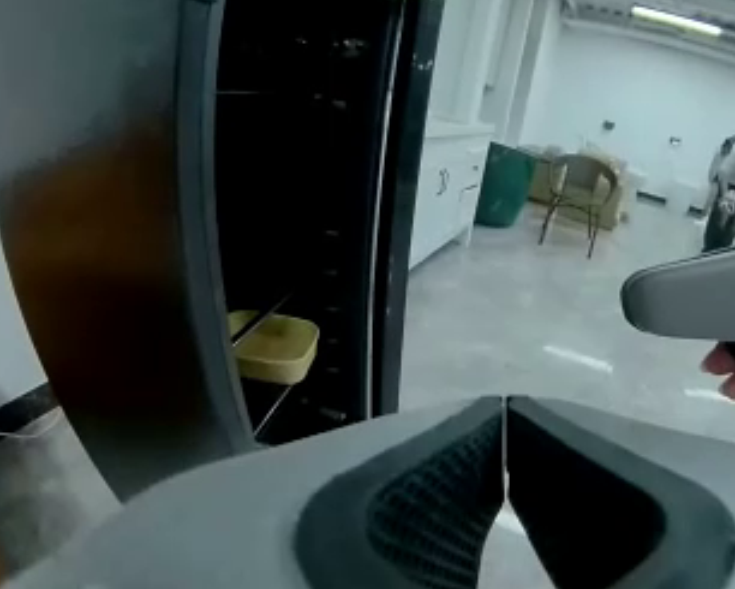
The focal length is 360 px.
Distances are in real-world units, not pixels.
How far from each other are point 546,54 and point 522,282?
3.556 meters

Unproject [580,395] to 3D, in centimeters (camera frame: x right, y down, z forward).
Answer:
(72.3, 39.4, 114.6)

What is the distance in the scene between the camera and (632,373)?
3.996 feet

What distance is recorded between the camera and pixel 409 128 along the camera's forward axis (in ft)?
1.600

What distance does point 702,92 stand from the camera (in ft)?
9.109

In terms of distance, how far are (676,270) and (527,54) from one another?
4.557 metres

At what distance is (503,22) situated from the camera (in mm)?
2854

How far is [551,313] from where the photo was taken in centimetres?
160.2

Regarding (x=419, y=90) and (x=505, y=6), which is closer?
(x=419, y=90)

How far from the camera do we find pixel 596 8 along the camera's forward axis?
3.125 metres

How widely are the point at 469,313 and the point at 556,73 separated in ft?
13.940

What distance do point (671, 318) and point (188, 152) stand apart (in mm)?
259

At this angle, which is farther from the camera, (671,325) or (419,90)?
(419,90)

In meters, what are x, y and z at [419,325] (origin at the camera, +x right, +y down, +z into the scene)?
(0.206, 0.132, 1.517)

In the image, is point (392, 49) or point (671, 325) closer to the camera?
point (671, 325)

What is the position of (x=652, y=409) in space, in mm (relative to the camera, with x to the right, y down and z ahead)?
(980, 478, 1047)

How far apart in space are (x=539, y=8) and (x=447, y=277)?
12.128ft

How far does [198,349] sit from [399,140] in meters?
0.374

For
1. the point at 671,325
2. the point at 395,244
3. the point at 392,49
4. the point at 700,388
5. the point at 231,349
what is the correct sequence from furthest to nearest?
the point at 700,388 → the point at 395,244 → the point at 392,49 → the point at 231,349 → the point at 671,325

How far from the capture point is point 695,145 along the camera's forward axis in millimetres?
3108

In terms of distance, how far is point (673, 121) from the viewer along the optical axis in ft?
10.381

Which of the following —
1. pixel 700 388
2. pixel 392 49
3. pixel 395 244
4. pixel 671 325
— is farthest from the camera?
pixel 700 388

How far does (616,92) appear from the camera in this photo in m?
3.473
